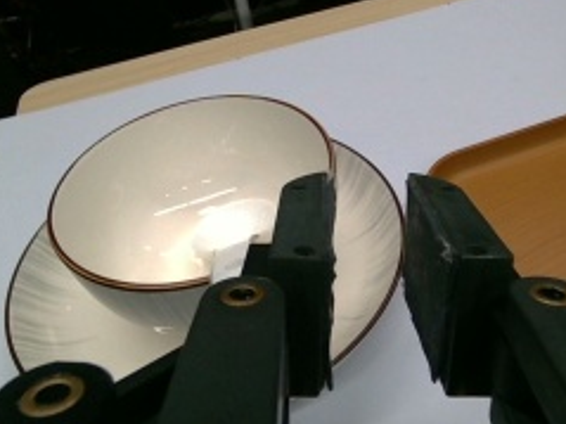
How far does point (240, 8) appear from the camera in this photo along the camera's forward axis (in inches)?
64.48

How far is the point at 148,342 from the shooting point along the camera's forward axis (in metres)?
0.234

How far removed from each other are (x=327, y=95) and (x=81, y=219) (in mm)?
204

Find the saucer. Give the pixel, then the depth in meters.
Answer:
(365, 228), 0.248 meters

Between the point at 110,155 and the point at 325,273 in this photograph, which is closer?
the point at 325,273

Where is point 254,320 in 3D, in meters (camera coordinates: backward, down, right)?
(-0.068, 0.014, -0.004)

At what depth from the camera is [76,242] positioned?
20.8 centimetres

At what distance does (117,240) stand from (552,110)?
0.876 ft

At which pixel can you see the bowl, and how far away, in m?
[176,185], 0.252 m

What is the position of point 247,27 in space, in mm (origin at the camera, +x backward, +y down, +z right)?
(-1675, -593, -110)

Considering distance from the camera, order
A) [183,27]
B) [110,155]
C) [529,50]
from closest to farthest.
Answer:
[110,155] < [529,50] < [183,27]

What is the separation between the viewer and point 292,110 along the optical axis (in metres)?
0.228

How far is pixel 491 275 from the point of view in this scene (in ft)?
0.245

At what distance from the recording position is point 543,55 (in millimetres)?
359

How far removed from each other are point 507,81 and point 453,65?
0.044 m

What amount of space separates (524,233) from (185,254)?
163 millimetres

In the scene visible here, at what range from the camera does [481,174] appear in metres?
0.276

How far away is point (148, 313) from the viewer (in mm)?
183

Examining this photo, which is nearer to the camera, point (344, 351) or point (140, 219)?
point (344, 351)
